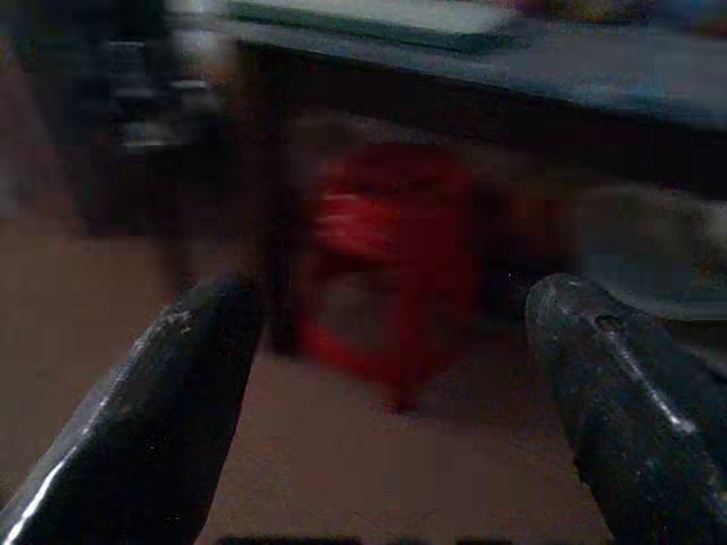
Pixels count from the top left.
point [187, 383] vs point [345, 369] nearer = point [187, 383]
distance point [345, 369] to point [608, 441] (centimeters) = 89.9
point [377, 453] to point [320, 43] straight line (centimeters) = 70.1
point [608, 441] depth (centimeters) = 7.0
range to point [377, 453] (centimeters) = 87.7
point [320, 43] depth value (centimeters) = 59.5
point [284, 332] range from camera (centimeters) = 100.9
